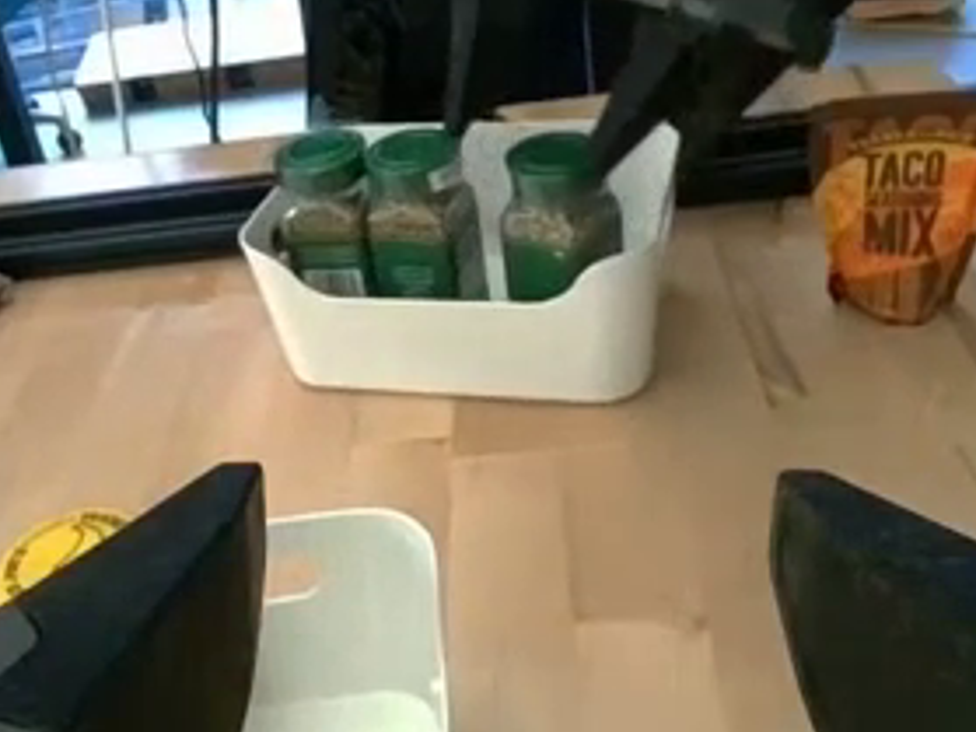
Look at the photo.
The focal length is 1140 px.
Operator: Would taping a card over the right half of the image leave the taco mix packet at x=911, y=148 mostly uncovered?
Robot: no
Operator: Which of the taco mix packet at x=911, y=148 or the green-lid jar at x=561, y=218 could be slid right, as the camera sees it, without getting any closer to the other?
Robot: the taco mix packet
Operator: Tallying items from right to left across the image, does the green lid at x=414, y=152 get tallied before the green-lid jar at x=561, y=218?
Robot: no
